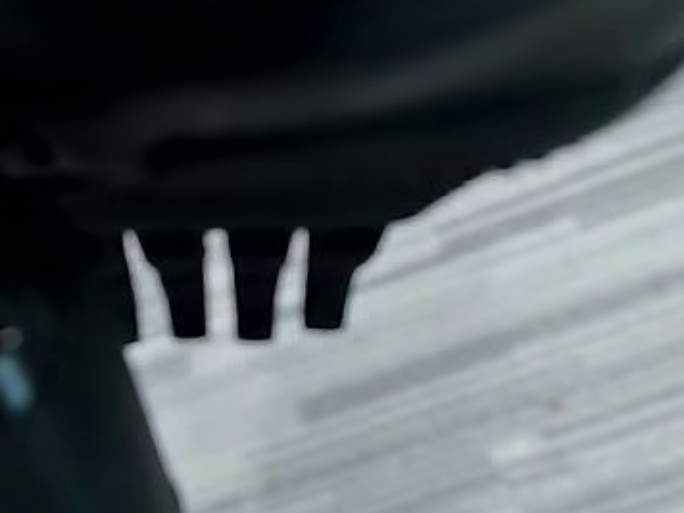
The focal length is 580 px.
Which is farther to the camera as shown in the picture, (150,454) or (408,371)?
(408,371)

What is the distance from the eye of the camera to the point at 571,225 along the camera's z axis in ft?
2.396

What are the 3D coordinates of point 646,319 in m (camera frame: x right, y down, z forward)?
(0.314, 0.071, 0.668)

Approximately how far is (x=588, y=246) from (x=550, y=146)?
68.8cm

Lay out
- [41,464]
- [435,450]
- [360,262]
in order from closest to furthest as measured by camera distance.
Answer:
[41,464], [360,262], [435,450]

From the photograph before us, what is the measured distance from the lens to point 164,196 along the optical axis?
6.5 centimetres

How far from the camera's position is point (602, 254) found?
2.328 feet

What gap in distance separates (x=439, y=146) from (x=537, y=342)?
25.02 inches

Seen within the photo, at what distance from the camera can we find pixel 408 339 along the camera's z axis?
0.674 metres

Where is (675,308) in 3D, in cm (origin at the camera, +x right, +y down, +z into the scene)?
(34.3, 5.9, 67.4)

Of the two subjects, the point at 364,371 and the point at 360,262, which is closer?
the point at 360,262

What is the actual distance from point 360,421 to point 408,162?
0.592m

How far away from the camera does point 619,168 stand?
763 mm

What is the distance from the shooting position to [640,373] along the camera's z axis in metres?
0.640

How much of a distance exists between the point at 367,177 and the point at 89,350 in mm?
38

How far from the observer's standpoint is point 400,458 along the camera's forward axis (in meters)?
0.607

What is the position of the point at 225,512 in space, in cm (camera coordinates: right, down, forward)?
(-12.4, 27.7, 58.9)

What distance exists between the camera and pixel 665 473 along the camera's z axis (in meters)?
0.591

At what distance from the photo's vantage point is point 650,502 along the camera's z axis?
1.899 feet

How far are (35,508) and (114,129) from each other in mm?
42

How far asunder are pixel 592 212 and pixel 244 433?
472 mm

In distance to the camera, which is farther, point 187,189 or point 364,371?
point 364,371

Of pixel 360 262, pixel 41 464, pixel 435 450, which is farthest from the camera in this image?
pixel 435 450
